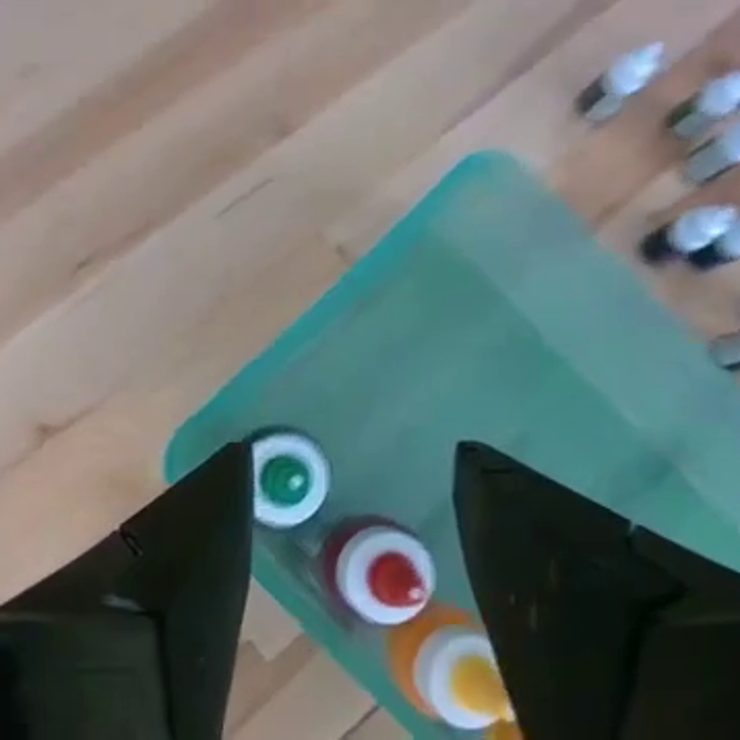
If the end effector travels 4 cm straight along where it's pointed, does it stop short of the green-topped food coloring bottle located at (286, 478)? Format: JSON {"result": true}
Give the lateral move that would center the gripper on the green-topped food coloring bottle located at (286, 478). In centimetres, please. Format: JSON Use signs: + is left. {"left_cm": 1.6}
